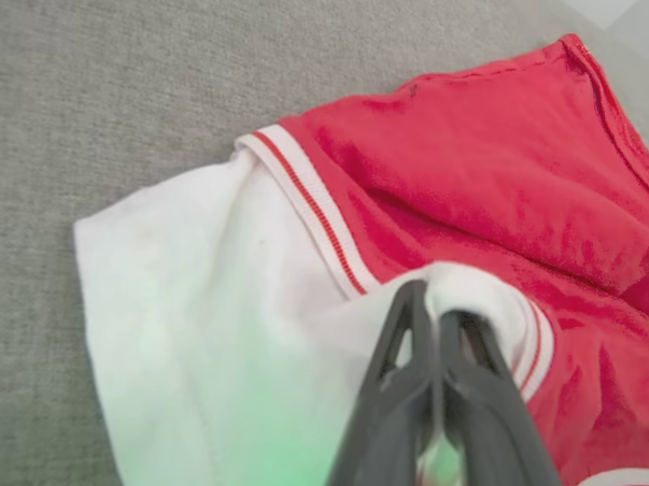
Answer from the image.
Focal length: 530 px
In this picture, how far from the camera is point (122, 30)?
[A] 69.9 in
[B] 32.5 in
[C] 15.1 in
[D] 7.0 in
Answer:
D
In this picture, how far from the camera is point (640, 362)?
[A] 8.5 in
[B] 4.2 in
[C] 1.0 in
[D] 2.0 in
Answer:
A
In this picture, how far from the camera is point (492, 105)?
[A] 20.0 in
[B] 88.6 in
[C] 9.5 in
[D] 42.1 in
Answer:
C
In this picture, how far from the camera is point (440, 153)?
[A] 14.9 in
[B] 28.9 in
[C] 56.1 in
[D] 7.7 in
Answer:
D
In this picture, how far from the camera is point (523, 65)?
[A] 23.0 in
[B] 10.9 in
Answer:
B
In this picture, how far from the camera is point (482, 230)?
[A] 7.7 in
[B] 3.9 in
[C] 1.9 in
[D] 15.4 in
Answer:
A
